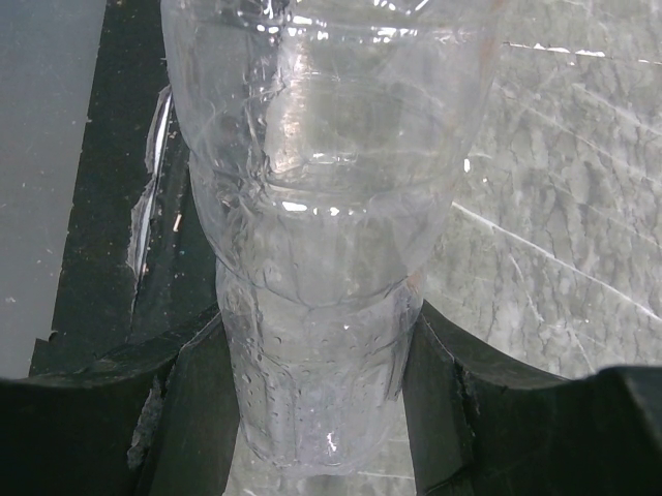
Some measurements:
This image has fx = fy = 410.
Input: So how far away from us is the surface at (x=144, y=329) in this picture? Use inches.
Output: Approximately 10.2 in.
Input: I want to know how far the surface at (x=24, y=99) is from the camera. Use inches.
Output: About 10.7 in from the camera.
Input: The surface at (x=596, y=202) is how far from the camera? Use inches.
Output: Around 10.1 in.
Input: Tell me the distance between the camera and the surface at (x=609, y=300). Use inches.
Output: 10.0 in, roughly.
Input: What's the depth to the surface at (x=17, y=310)? Use inches.
Output: The surface at (x=17, y=310) sits about 10.4 in away.
Input: what is distance of the surface at (x=179, y=172) to the camera
Use inches.
Output: That's 10.5 in.
